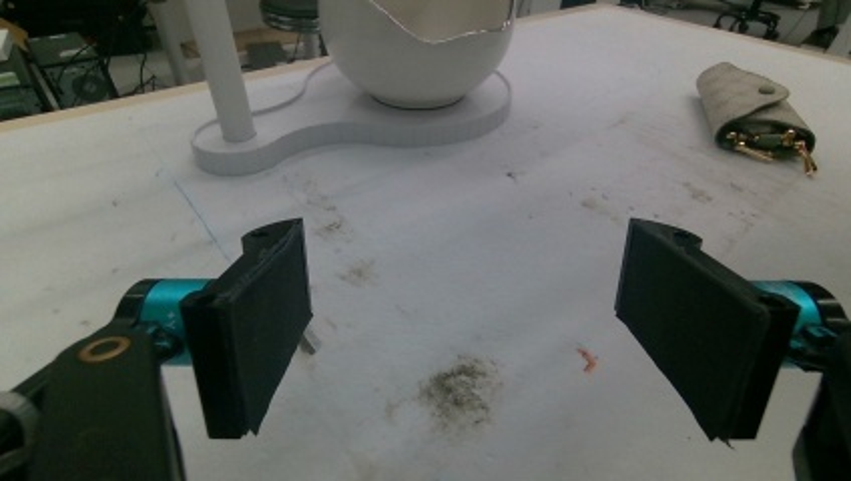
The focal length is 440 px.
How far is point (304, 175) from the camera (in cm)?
27.1
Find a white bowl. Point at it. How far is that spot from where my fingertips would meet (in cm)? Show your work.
Where the fingertips would meet: pixel (462, 269), depth: about 11.4 cm
White bowl: pixel (418, 49), depth: about 26.3 cm
Forward = object depth - fingertip depth = 26.3 - 11.4 = 14.9 cm
Right of the fingertips: about -1.4 cm
Down from the fingertips: about -12.4 cm
Distance = sqrt(forward^2 + right^2 + down^2) = sqrt(14.9^2 + (-1.4)^2 + (-12.4)^2) = 19.4 cm
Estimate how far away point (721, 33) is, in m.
0.58
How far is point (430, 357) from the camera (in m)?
0.17
